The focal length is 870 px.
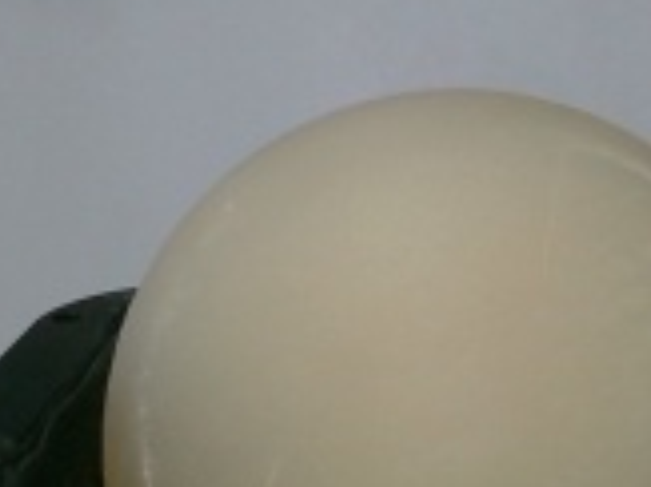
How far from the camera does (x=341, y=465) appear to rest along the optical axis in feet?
0.23

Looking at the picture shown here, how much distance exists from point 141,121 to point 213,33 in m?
0.03

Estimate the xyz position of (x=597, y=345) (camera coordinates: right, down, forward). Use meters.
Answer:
(0.023, 0.008, 0.071)

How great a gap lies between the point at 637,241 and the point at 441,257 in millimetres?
17

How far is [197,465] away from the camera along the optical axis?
74 mm

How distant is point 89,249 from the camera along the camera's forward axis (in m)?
0.23

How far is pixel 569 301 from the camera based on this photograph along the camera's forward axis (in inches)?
2.83

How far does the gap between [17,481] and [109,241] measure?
0.17 metres

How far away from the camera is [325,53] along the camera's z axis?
249 millimetres

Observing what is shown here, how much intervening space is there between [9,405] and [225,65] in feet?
0.62

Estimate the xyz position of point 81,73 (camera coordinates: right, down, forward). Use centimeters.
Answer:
(-7.0, -4.9, 25.5)

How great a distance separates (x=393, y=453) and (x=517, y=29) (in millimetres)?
198

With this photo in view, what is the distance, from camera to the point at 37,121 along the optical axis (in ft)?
0.82

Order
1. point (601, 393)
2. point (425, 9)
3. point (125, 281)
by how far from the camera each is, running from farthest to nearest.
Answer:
point (425, 9)
point (125, 281)
point (601, 393)

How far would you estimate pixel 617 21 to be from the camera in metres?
0.24

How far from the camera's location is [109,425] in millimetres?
78

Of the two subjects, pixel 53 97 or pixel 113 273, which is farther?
pixel 53 97

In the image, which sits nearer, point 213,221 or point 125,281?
point 213,221

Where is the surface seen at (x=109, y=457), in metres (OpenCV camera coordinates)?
(-0.019, 0.019, 0.078)

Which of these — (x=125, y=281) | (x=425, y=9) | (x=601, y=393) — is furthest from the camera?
(x=425, y=9)

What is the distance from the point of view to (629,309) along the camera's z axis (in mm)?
72

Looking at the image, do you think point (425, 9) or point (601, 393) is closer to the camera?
point (601, 393)
